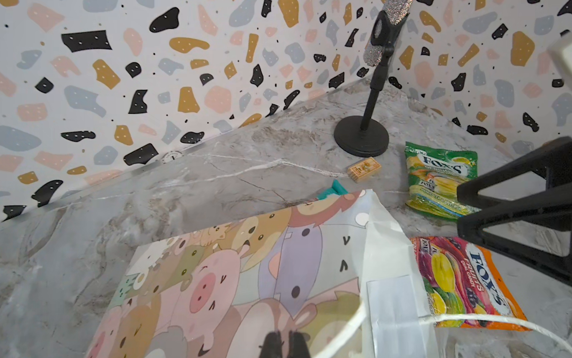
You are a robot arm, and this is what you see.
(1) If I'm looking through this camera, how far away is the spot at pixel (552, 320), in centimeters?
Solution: ~36.9 cm
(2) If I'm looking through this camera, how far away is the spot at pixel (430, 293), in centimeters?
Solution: ~35.2 cm
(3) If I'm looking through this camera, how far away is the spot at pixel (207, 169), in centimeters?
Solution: ~51.9 cm
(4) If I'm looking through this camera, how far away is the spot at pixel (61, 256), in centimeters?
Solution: ~39.5 cm
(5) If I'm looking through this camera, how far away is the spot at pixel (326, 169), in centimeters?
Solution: ~53.6 cm
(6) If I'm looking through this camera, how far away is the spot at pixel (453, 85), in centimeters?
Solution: ~69.7 cm
